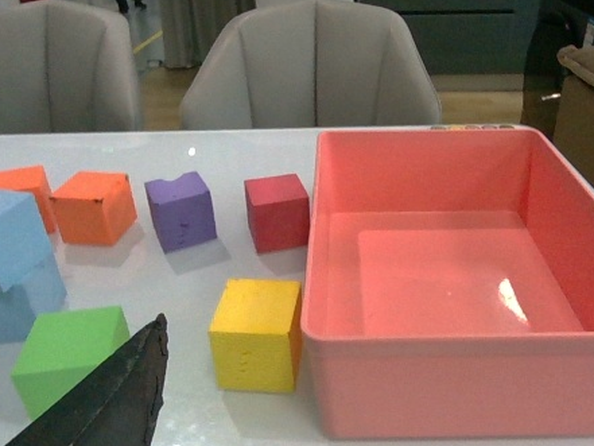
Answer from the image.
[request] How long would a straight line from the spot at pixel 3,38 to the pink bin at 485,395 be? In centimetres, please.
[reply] 116.2 cm
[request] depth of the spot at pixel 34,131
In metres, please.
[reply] 1.168 m
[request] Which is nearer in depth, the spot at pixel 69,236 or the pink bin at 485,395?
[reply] the pink bin at 485,395
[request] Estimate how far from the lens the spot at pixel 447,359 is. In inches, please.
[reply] 12.7 in
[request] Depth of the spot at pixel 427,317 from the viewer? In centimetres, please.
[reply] 48.2 cm
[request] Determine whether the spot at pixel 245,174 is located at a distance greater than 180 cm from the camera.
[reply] no
